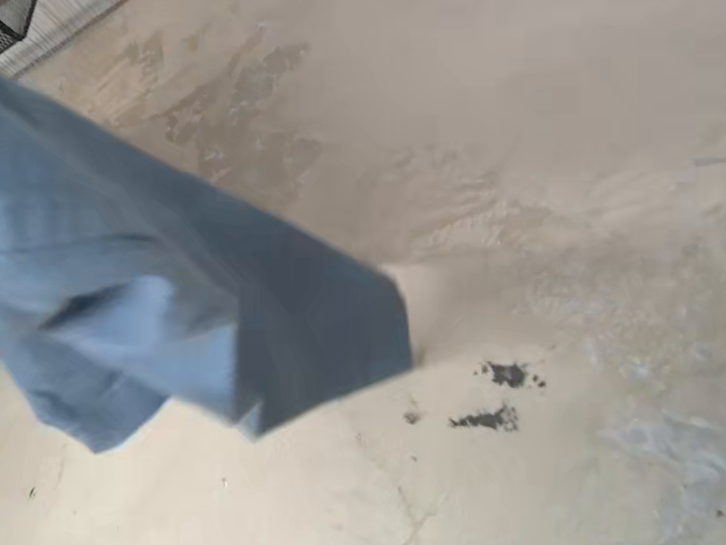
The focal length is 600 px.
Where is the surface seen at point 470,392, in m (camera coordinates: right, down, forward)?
(0.037, 0.043, 0.261)

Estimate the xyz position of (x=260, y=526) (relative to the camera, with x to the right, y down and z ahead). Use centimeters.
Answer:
(-4.8, 10.8, 27.7)

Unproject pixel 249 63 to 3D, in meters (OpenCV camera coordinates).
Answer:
(-0.081, -0.140, 0.426)

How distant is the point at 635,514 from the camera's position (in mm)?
225

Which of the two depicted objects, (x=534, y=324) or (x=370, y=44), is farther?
(x=370, y=44)

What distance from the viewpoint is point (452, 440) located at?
0.842 feet

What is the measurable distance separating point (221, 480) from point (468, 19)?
25.6 centimetres

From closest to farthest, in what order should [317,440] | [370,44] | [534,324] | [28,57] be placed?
[534,324]
[317,440]
[370,44]
[28,57]

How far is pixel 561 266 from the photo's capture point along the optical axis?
26.6 centimetres

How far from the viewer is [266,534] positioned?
10.78 inches

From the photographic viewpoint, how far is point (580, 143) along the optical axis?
0.285m

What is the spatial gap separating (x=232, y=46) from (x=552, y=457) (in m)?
0.342

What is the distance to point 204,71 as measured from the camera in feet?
1.493

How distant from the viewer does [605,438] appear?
0.236m

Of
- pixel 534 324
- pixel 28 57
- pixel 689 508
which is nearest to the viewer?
pixel 689 508

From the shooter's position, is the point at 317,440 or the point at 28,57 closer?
the point at 317,440

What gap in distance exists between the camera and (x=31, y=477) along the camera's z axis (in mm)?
363

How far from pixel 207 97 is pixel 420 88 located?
0.174 m

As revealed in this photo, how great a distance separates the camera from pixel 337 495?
268mm

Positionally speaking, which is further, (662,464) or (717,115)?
(717,115)

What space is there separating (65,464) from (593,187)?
1.041 feet

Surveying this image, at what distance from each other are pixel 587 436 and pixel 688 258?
66 millimetres

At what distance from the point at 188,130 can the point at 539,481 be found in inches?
12.40
